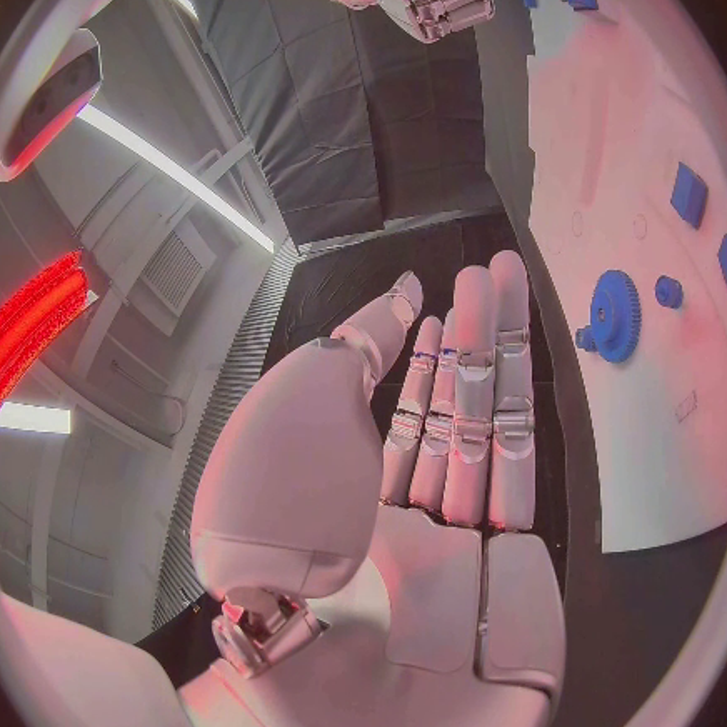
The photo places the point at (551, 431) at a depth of 52 centimeters.
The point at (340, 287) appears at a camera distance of 109 centimeters.
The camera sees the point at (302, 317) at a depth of 113 centimeters.
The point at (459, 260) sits 85 centimeters from the camera.
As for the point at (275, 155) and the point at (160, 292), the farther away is the point at (160, 292).
